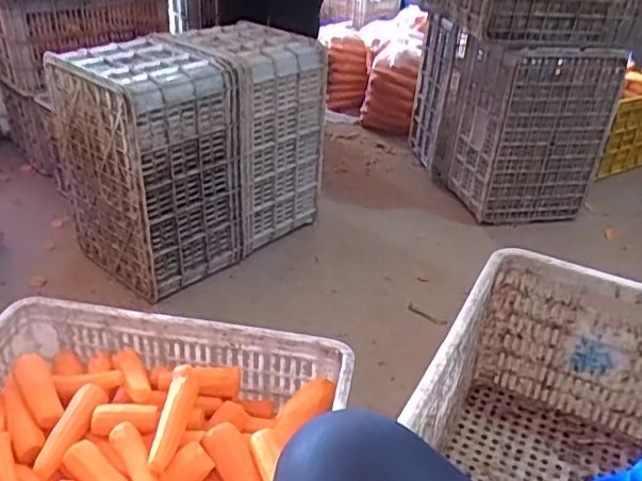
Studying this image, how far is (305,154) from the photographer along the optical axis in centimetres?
178.4

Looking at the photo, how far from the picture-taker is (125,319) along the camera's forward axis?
942 mm

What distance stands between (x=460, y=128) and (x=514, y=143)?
15.00 inches

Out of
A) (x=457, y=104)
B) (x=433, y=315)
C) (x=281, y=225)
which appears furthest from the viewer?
(x=457, y=104)

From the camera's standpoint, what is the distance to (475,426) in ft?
3.83

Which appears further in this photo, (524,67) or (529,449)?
(524,67)

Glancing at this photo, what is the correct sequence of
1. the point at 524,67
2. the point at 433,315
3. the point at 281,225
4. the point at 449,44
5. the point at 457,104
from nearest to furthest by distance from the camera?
the point at 433,315, the point at 281,225, the point at 524,67, the point at 457,104, the point at 449,44

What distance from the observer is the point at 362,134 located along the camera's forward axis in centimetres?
294.0

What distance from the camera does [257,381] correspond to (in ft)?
3.15

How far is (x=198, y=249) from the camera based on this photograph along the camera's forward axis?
60.39 inches

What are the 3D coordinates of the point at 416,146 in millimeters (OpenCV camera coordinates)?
(421, -414, 2699)

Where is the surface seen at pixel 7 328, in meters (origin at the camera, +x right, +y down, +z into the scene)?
(-0.469, 0.132, 0.920)

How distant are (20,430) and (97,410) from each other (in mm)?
101

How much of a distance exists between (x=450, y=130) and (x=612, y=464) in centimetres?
155.4

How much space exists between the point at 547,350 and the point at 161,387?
70.5 centimetres

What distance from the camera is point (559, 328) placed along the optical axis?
1.11 metres

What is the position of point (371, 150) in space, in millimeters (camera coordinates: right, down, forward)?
(220, -396, 2703)

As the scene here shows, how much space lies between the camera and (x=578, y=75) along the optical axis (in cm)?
195.0

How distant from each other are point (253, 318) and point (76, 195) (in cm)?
55.9

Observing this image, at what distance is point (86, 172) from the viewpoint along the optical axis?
1484 mm

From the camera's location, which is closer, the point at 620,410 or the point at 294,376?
the point at 294,376

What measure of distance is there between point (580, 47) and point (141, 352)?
161.7cm

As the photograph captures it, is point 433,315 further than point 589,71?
No
